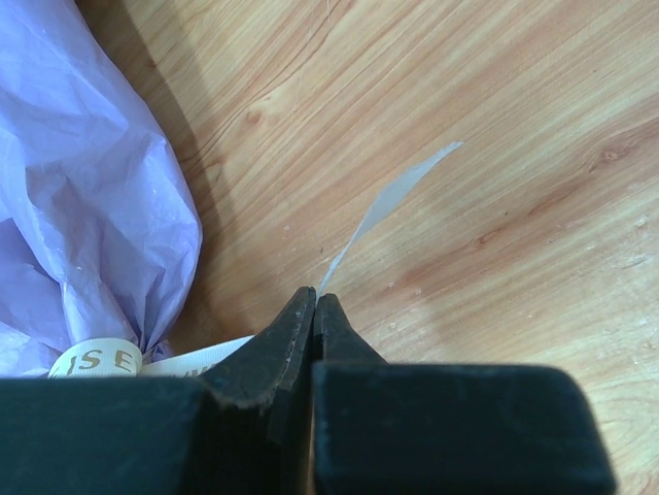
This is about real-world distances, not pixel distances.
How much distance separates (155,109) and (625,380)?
26.3 cm

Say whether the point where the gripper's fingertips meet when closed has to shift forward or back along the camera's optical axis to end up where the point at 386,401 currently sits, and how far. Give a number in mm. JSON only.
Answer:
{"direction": "back", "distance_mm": 117}

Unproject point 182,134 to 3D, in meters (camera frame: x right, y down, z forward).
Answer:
(-0.082, -0.063, 0.248)

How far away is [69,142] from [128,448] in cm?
18.7

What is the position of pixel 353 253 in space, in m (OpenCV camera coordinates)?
(0.011, 0.003, 0.203)

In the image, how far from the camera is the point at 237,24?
8.99 inches

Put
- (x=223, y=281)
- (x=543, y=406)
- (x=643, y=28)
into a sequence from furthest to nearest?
(x=223, y=281) > (x=643, y=28) > (x=543, y=406)

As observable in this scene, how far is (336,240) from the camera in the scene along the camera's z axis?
20.7 cm

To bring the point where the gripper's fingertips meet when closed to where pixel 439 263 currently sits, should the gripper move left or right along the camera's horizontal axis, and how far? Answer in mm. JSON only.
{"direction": "right", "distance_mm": 50}

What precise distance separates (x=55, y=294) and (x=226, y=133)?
0.366 ft

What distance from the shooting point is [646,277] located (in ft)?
0.499

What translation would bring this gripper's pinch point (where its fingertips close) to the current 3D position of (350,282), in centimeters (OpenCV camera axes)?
(1.4, -0.1, 5.5)

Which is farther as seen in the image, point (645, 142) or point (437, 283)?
point (437, 283)

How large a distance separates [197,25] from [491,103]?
16.5cm

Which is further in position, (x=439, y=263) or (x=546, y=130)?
(x=439, y=263)

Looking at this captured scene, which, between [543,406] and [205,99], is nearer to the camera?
[543,406]

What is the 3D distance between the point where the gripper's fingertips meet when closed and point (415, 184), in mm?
72

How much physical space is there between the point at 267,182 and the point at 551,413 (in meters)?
0.202

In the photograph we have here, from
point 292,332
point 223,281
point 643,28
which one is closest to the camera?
point 292,332

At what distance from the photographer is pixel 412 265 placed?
19.0cm

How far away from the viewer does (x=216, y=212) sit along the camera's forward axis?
0.239 meters

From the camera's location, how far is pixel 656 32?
148 millimetres

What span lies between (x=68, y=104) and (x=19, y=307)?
87mm

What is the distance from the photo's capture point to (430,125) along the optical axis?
185 millimetres

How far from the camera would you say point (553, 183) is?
165 mm

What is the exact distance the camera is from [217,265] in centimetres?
23.9

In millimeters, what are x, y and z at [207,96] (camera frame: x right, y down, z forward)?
(-66, -82, 239)
